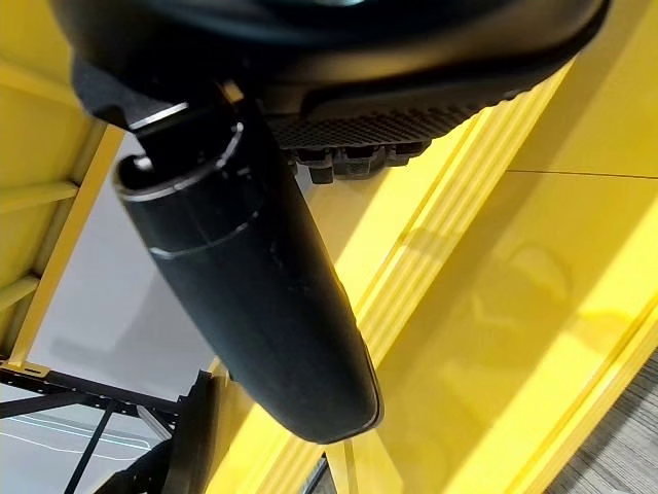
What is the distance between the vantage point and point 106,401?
810mm

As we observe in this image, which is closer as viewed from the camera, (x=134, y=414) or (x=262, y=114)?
(x=262, y=114)

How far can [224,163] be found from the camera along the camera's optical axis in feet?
0.161

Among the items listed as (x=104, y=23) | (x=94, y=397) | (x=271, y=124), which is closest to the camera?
(x=104, y=23)

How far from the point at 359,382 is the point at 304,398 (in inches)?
0.60

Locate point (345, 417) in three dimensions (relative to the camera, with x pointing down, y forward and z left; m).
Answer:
(0.042, 0.080, -0.005)

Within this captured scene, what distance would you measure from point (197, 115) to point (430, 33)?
35 mm

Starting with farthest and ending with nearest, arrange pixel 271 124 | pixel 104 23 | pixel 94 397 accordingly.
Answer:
1. pixel 94 397
2. pixel 271 124
3. pixel 104 23

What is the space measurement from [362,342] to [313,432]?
2.7cm

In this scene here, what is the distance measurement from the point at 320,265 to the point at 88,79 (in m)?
0.048

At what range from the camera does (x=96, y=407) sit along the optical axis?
0.814 m

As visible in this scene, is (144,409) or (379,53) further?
(144,409)

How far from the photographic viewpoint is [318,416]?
0.253ft

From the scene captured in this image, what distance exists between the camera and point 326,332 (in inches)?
2.71

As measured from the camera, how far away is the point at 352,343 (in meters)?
0.076

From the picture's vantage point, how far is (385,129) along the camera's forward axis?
0.067 m

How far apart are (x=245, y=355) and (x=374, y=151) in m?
0.075

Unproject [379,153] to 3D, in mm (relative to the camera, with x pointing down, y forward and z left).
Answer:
(-34, 103, -18)

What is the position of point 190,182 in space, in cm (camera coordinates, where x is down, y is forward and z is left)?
(-1.1, 4.9, 2.1)

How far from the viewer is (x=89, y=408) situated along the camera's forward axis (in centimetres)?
81.8

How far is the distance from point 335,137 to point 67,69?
549mm

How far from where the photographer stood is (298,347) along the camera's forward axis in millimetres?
67
